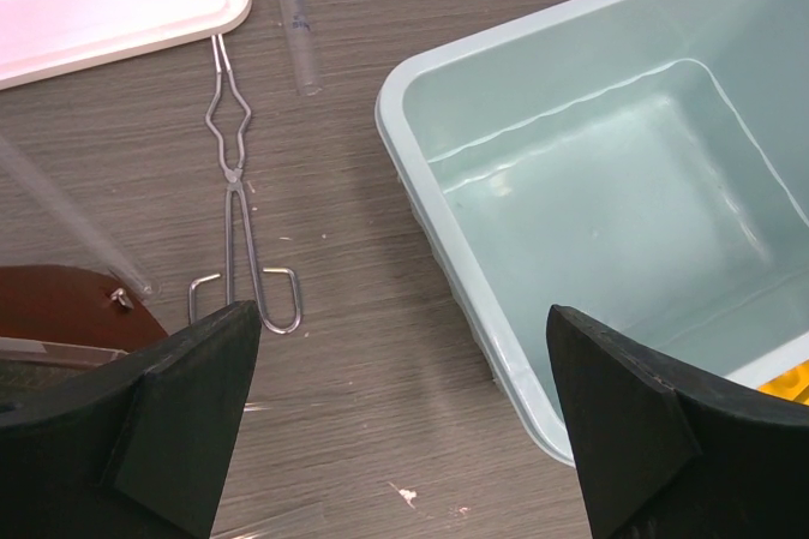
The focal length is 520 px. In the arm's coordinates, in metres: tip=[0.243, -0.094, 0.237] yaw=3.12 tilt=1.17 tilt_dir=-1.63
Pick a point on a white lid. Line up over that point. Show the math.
White lid: at (34, 22)
Where the gripper would land: (380, 373)
Offset right in the picture ~ -0.277 m
Offset up in the picture ~ 0.268 m
Picture right, in the arm's axes = (cos(yaw), sin(yaw)) = (cos(3.12), sin(3.12)) = (-1.000, 0.022)
Picture up, in the arm's axes = (-sin(yaw), cos(yaw)) = (-0.022, -1.000)
Move = offset right * picture right + offset up * picture up = -0.277 * (-1.000, 0.022) + 0.268 * (-0.022, -1.000) = (0.271, -0.274) m
New position = tip + move = (0.243, -0.094) + (0.271, -0.274) = (0.514, -0.368) m
Length of the move = sqrt(0.271**2 + (-0.274)**2) = 0.385 m
Already lined up (within 0.02 m)? 0.385 >= 0.02, so no
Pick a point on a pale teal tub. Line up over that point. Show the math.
Pale teal tub: at (652, 143)
Where the gripper would land: (380, 373)
Offset right in the picture ~ 0.218 m
Offset up in the picture ~ 0.181 m
Picture right, in the arm's axes = (cos(yaw), sin(yaw)) = (cos(3.12), sin(3.12)) = (-1.000, 0.022)
Picture up, in the arm's axes = (-sin(yaw), cos(yaw)) = (-0.022, -1.000)
Move = offset right * picture right + offset up * picture up = 0.218 * (-1.000, 0.022) + 0.181 * (-0.022, -1.000) = (-0.222, -0.176) m
New position = tip + move = (0.243, -0.094) + (-0.222, -0.176) = (0.021, -0.270) m
Length of the move = sqrt((-0.222)**2 + (-0.176)**2) = 0.283 m
Already lined up (within 0.02 m)? 0.283 >= 0.02, so no
